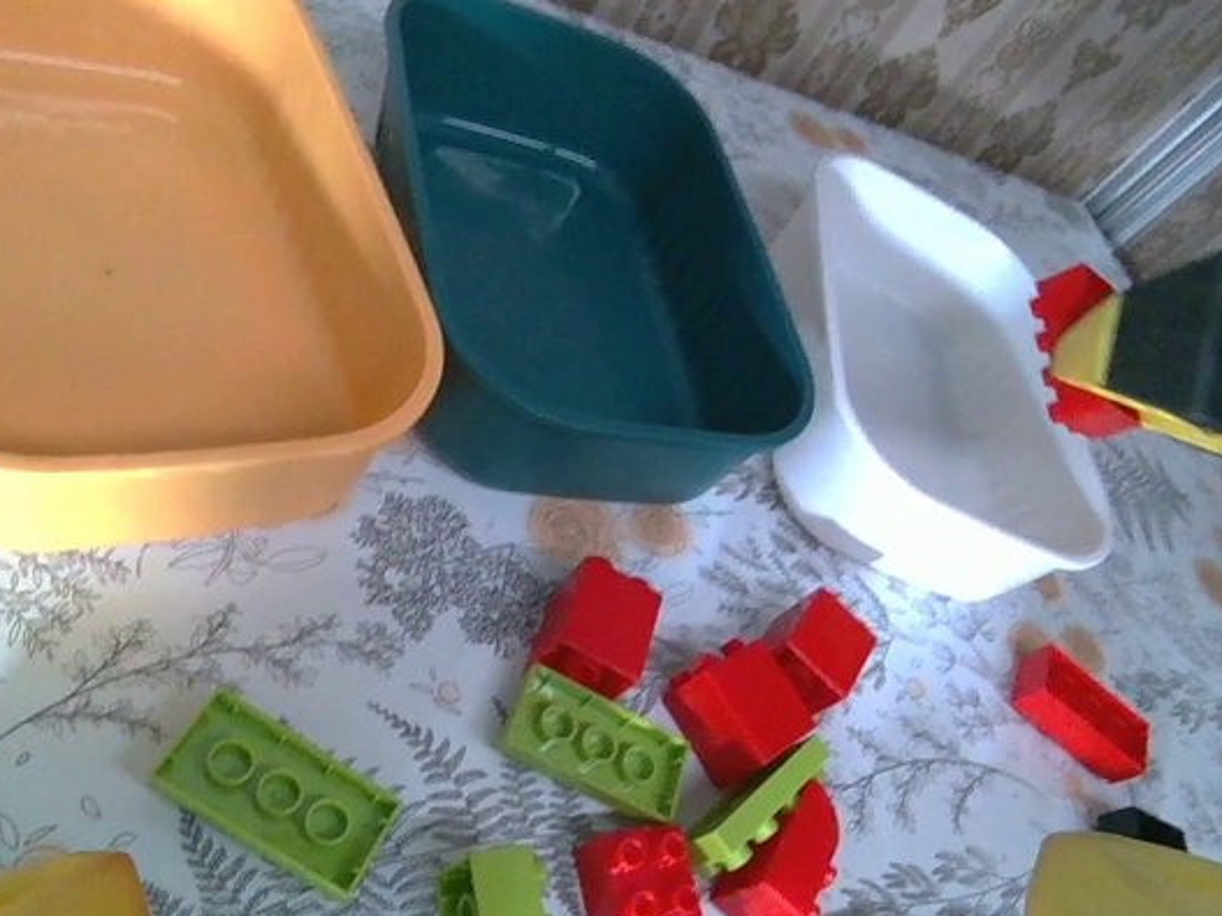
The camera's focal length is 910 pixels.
Input: Give me the width of the long lime green plastic brick at pixel <316, 817>, please.
Output: The real width of the long lime green plastic brick at pixel <316, 817> is roughly 33 millimetres.
Input: Which of these two is further from the camera: the orange container at pixel <126, 311>, the long lime green plastic brick at pixel <316, 817>?
Output: Of the orange container at pixel <126, 311> and the long lime green plastic brick at pixel <316, 817>, the one farther from the camera is the orange container.
Input: how long is the thing, the long lime green plastic brick at pixel <316, 817>
Output: Tip to tip, the long lime green plastic brick at pixel <316, 817> measures about 63 millimetres.
